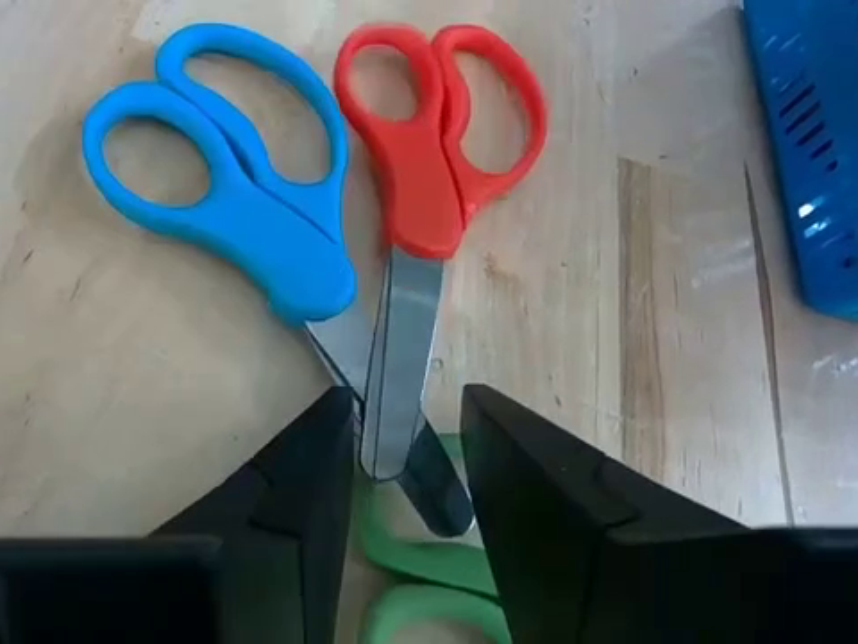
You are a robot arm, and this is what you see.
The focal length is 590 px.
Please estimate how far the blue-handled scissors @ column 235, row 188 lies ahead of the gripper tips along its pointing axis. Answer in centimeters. ~2.7 cm.
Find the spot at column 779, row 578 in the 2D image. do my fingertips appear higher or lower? Higher.
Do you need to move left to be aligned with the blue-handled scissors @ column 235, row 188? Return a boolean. True
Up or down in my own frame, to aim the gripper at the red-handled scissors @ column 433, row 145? Up.
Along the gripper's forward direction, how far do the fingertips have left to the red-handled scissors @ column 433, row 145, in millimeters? ~48 mm.
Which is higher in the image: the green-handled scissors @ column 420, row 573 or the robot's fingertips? The robot's fingertips.
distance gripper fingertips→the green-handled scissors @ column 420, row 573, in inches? ~1.1 in.
